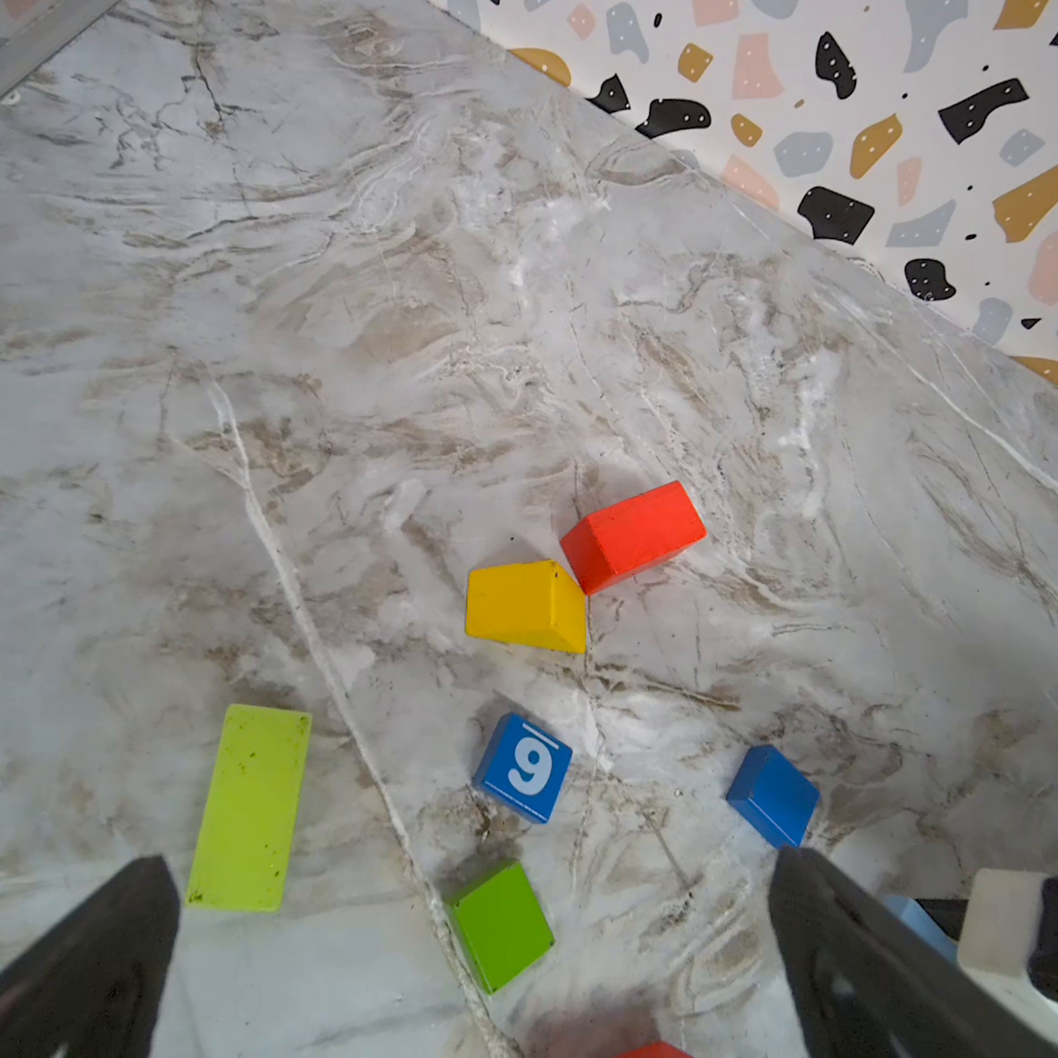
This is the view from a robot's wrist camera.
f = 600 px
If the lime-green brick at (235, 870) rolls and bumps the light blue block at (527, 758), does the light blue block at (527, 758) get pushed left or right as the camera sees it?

Right

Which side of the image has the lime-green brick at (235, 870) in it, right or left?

Left

